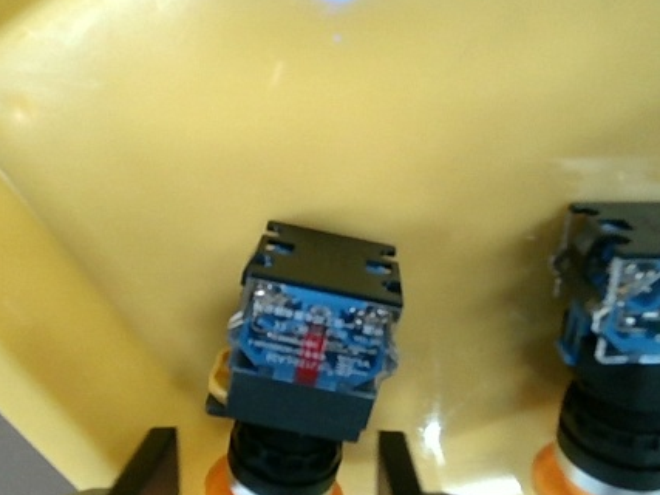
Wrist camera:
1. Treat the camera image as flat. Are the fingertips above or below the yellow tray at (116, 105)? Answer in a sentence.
In the camera image, the fingertips are below the yellow tray at (116, 105).
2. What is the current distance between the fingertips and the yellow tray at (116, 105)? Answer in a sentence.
Measured from the fingertips, the yellow tray at (116, 105) is 102mm away.
